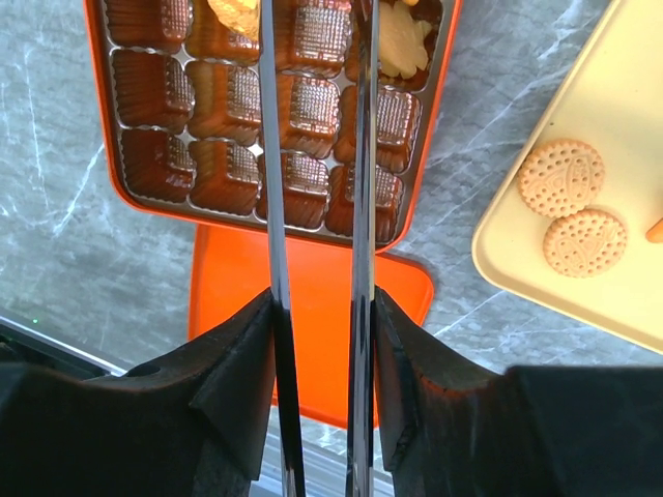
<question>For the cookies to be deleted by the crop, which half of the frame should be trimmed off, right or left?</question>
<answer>Right</answer>
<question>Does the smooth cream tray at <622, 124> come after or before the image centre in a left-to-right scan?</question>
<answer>After</answer>
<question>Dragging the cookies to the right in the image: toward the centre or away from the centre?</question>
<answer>Away from the centre</answer>
